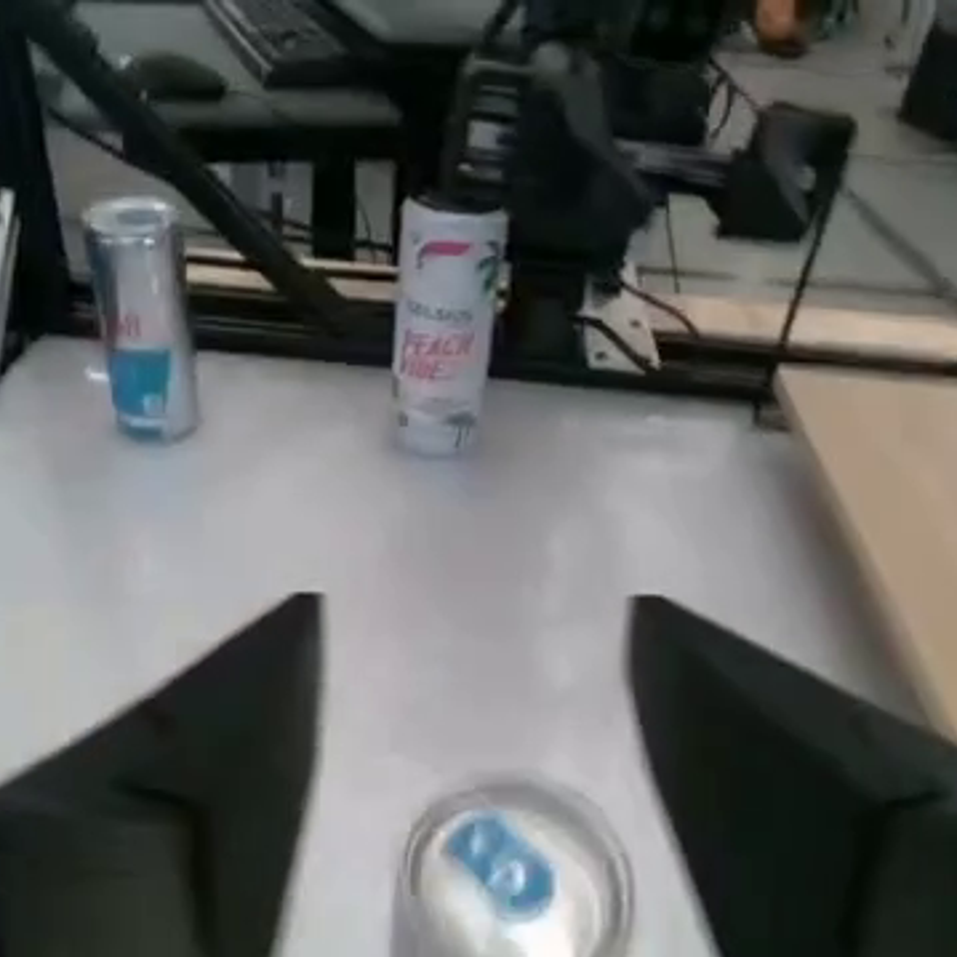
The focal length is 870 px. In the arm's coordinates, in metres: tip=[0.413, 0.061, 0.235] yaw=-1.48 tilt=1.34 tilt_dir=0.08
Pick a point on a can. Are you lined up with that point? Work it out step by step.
Can: at (131, 227)
Going straight down, the gripper lands: below the picture
Error right in the picture ≈ -0.155 m
Error up in the picture ≈ 0.410 m
Picture right, in the arm's axes = (cos(yaw), sin(yaw)) = (cos(-1.48), sin(-1.48)) = (0.091, -0.996)
Picture up, in the arm's axes = (-sin(yaw), cos(yaw)) = (0.996, 0.091)
Move = error right × picture right + error up × picture up = -0.155 × (0.091, -0.996) + 0.410 × (0.996, 0.091) = (0.394, 0.192) m
New position = tip + move = (0.413, 0.061) + (0.394, 0.192) = (0.807, 0.253) m
Distance to move = √(0.394² + 0.192²) = 0.438 m
Lined up (within 0.02 m)? 0.438 ≥ 0.02, so no
